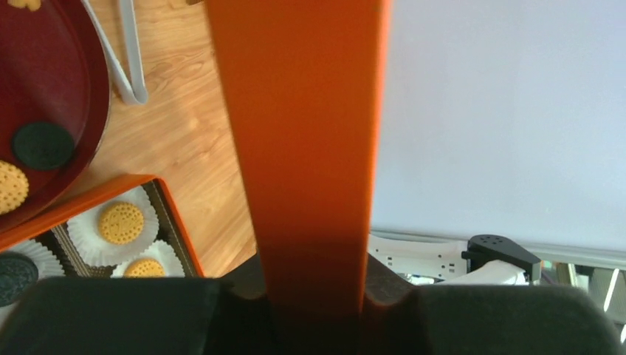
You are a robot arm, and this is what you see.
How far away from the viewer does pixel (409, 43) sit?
67.7 cm

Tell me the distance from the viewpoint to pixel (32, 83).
29.8 cm

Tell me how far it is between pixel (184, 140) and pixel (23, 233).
21.8 cm

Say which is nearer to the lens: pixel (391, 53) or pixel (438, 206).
Pixel (391, 53)

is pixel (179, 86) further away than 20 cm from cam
Yes

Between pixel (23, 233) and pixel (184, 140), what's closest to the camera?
Pixel (23, 233)

